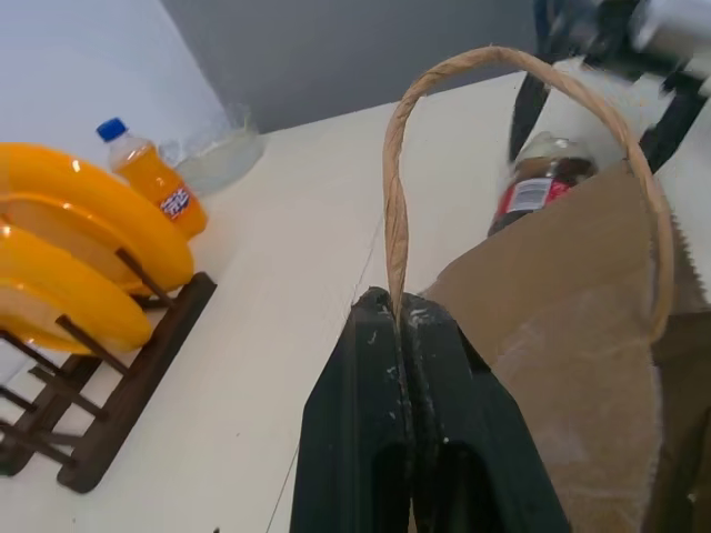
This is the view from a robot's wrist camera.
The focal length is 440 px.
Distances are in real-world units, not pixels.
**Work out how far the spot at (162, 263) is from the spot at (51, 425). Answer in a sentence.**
That's roughly 17 centimetres.

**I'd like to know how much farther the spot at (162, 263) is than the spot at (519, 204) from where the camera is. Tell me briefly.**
Just about 11 centimetres.

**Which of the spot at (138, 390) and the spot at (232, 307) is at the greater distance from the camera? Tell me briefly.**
The spot at (232, 307), I'd say.

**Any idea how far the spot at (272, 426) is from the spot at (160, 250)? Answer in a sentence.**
They're about 18 centimetres apart.

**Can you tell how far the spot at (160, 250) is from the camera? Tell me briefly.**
Close to 38 centimetres.

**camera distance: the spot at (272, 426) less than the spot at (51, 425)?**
Yep

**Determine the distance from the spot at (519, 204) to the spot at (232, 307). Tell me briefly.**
27 centimetres

